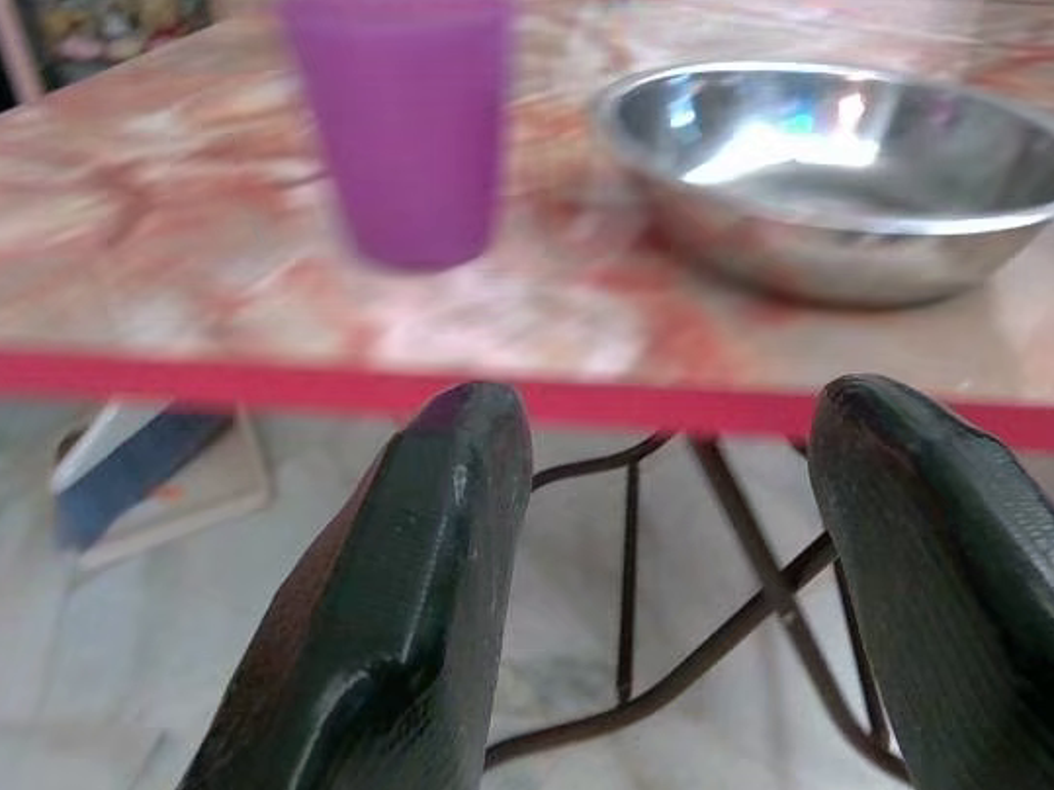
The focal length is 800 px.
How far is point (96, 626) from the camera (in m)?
1.009
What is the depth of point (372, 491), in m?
0.069
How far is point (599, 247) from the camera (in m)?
0.290
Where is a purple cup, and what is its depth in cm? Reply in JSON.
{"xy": [440, 141], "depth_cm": 24.7}
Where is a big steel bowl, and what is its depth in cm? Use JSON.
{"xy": [828, 184], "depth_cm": 31.8}
